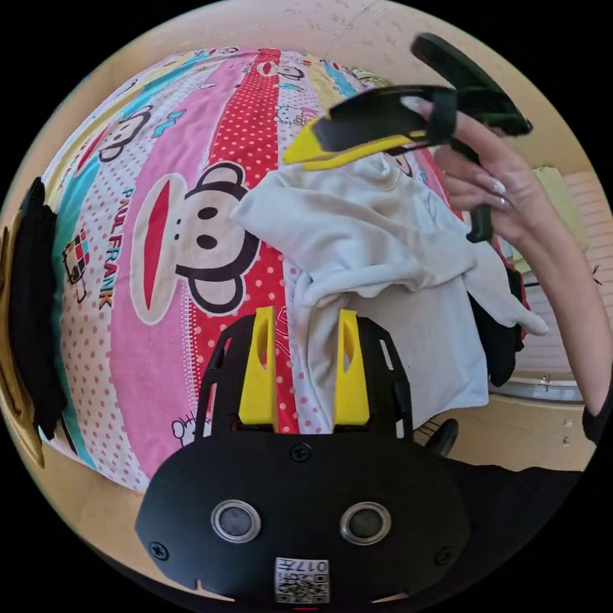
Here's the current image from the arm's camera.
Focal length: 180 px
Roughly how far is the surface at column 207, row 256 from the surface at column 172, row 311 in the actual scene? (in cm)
My estimate is 6.9 centimetres.

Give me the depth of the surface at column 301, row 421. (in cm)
18.0 centimetres from the camera.

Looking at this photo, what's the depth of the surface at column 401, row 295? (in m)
The surface at column 401, row 295 sits about 0.249 metres away.

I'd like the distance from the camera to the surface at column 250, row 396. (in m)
Maybe 0.069 metres.

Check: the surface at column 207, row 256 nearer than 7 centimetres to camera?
No

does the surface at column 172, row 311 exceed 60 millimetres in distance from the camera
Yes

